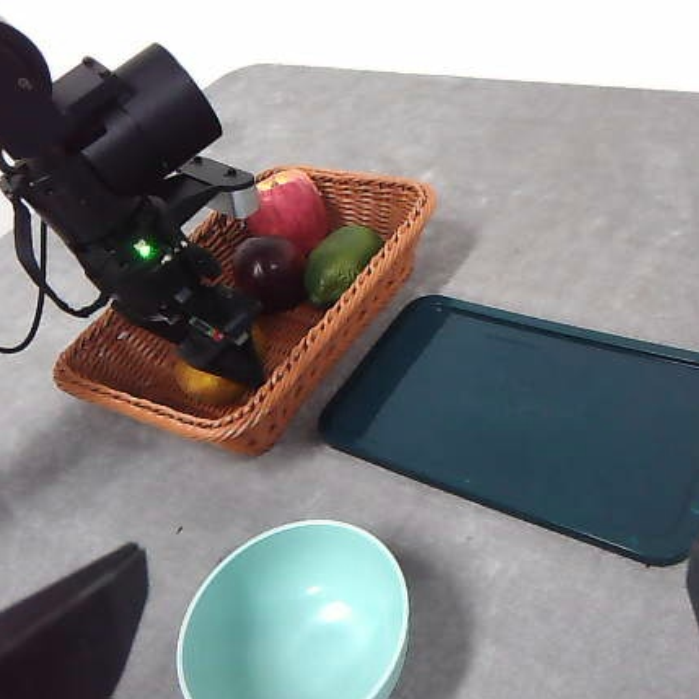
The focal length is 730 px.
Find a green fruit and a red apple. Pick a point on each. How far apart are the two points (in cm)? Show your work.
Green fruit: at (342, 261), depth: about 56.7 cm
Red apple: at (290, 207), depth: about 60.9 cm
Difference across the image: about 7.0 cm
Depth difference = 60.9 - 56.7 = 4.2 cm
Distance = sqrt(difference across the image^2 + depth difference^2) = sqrt(7.0^2 + 4.2^2) = 8.2 cm
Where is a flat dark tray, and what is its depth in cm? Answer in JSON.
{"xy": [543, 424], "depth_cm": 48.7}
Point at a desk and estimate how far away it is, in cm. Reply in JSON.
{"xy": [567, 147], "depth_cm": 71.6}
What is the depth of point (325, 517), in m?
0.48
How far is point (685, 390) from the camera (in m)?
0.48
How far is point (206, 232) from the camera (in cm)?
62.5
